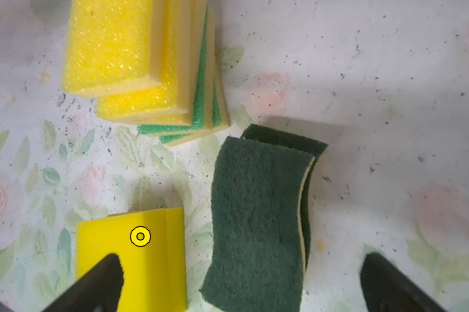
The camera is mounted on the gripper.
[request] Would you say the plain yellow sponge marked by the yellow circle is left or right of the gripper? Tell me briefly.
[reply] Left.
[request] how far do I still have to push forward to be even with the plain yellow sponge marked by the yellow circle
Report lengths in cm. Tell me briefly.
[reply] 7.5 centimetres from the fingertips.
